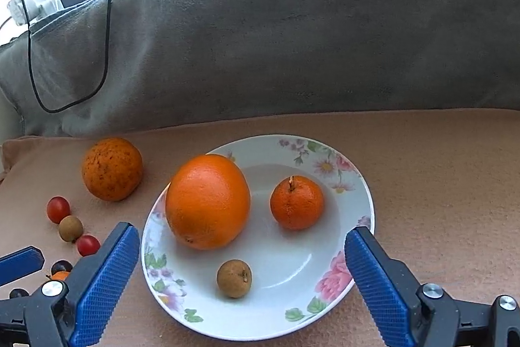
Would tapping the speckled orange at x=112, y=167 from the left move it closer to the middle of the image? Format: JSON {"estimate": "yes"}
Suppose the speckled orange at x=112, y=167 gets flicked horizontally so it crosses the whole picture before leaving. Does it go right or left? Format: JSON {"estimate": "right"}
